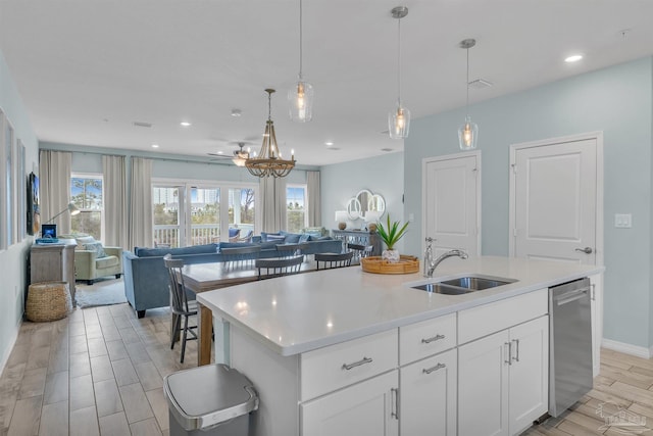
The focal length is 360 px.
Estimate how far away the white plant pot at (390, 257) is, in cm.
242.6
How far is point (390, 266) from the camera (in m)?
2.40
